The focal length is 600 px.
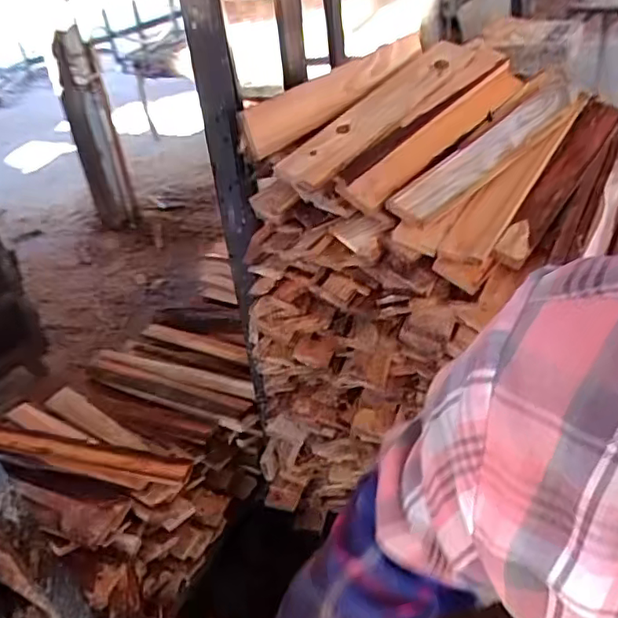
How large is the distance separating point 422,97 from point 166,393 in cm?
99.9

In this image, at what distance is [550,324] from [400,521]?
20.3 cm

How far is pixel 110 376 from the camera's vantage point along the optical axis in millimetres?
1717

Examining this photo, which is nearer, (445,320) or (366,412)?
(445,320)

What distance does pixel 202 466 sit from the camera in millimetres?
1437

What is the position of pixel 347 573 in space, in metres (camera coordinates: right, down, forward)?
(0.027, 0.188, 0.424)

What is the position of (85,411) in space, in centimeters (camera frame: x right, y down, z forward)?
(-57.2, 26.1, 152.4)

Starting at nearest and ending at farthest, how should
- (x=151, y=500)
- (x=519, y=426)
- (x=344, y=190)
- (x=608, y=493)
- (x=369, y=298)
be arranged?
(x=608, y=493)
(x=519, y=426)
(x=344, y=190)
(x=369, y=298)
(x=151, y=500)

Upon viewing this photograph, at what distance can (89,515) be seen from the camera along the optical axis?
1198mm

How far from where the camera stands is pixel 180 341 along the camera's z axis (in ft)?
6.220

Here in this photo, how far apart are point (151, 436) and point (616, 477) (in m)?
1.384

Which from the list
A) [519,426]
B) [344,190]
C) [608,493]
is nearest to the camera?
[608,493]

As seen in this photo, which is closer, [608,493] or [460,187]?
[608,493]

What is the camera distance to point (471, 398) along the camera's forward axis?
24.9cm

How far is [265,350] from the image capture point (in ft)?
4.050

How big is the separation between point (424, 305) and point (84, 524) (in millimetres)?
802

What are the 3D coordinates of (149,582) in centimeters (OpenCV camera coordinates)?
(-34.6, 59.2, 128.3)

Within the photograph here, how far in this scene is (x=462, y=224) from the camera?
93.9 centimetres

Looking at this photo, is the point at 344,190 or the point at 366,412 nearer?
the point at 344,190

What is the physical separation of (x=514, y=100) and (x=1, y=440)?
134.0 centimetres

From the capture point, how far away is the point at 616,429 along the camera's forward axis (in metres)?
0.208

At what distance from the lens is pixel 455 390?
27.6 centimetres

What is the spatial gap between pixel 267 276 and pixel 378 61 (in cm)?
44.9
